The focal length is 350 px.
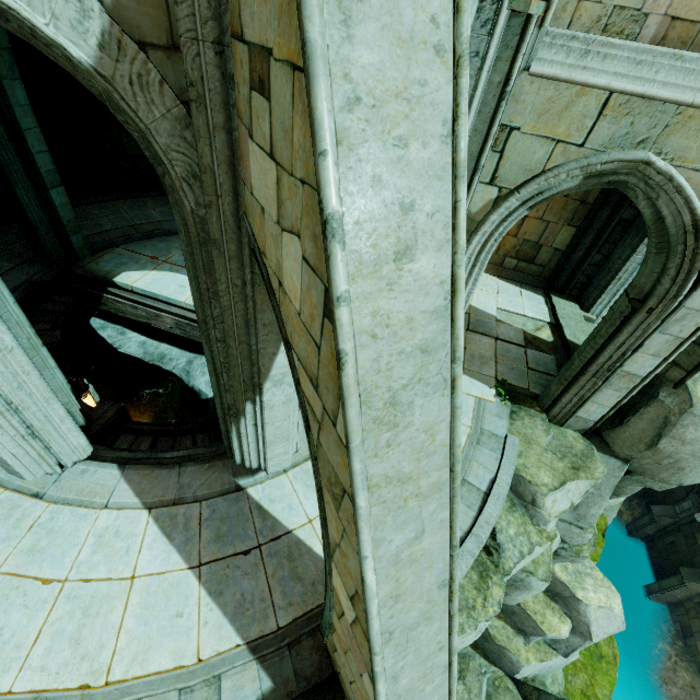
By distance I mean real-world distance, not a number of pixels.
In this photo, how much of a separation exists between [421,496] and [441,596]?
1.07m

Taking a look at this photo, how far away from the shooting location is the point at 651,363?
625cm

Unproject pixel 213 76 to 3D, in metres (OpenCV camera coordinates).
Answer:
(-0.91, -1.83, 2.34)

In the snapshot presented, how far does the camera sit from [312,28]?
1.26 meters

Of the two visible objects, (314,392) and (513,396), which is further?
(513,396)

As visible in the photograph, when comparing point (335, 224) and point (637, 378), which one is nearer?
point (335, 224)

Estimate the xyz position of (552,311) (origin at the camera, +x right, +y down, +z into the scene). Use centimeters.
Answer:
(635, -122, 1096)

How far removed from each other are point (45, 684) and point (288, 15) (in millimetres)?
6580

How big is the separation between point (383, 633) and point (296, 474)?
3835 mm

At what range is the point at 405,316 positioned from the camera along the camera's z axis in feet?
5.99

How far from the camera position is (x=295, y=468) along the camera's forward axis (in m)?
6.19

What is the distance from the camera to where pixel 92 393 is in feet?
53.5

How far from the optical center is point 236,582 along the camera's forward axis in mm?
4883

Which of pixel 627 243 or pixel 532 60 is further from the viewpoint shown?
pixel 627 243

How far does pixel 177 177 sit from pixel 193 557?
497 cm

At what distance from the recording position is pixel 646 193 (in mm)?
4809

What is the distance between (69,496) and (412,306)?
20.8 ft

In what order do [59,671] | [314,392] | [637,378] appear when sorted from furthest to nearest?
[637,378] > [59,671] > [314,392]

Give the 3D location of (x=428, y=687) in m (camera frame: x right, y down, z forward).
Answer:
(0.66, 2.86, 2.97)

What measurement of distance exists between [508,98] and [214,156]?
408 centimetres

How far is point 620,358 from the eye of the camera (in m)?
6.38

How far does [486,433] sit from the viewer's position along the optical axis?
7293 mm

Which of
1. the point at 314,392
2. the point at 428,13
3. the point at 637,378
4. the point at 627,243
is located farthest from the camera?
the point at 627,243
